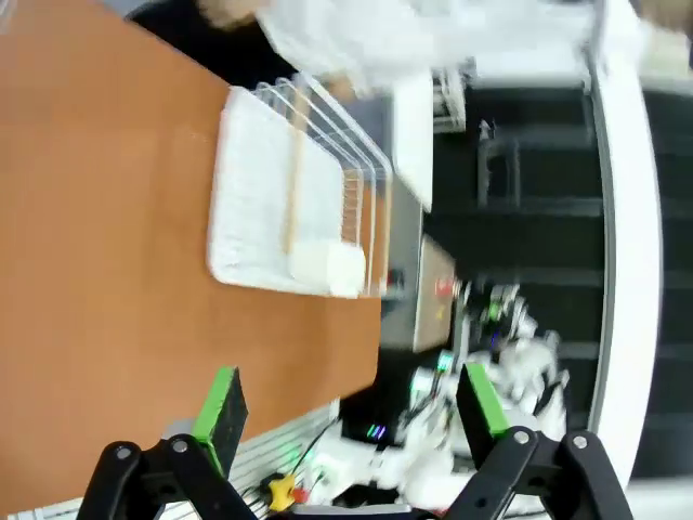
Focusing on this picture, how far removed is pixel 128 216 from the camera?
0.420 m

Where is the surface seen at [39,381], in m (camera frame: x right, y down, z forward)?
(-0.316, 0.120, 0.303)

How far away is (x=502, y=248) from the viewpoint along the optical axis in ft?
16.068

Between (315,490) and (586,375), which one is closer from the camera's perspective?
(315,490)

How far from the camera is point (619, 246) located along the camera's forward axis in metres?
3.970

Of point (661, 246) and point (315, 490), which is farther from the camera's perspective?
point (661, 246)

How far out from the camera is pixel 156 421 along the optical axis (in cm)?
45.2

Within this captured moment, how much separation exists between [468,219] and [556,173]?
4.494 ft

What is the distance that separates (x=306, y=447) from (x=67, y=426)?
767 millimetres

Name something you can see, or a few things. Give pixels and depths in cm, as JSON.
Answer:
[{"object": "table", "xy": [97, 217], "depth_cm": 37.9}, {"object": "basket", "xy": [293, 217], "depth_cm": 51.8}]

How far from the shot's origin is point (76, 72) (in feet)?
1.071

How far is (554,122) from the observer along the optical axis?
14.929 feet

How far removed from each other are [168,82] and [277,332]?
18.80 inches

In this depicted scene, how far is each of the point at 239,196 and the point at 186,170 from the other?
0.118 m

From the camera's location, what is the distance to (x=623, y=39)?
10.869 ft

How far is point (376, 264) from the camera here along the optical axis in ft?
4.048

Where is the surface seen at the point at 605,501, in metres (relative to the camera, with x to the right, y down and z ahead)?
(0.062, 0.056, 0.066)

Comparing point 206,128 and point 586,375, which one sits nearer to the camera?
point 206,128
